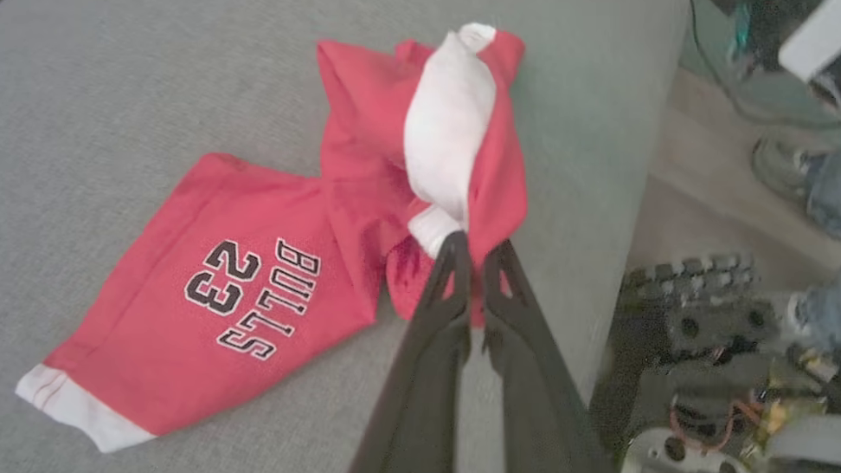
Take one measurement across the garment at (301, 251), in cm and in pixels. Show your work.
Physical size ≈ 14.0 cm
Endpoints: (208, 154), (371, 323)
Apparent size = √((371 − 208)² + (323 − 154)²) = 235 px
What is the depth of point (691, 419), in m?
0.521
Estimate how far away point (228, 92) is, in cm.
28.6
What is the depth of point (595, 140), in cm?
36.0
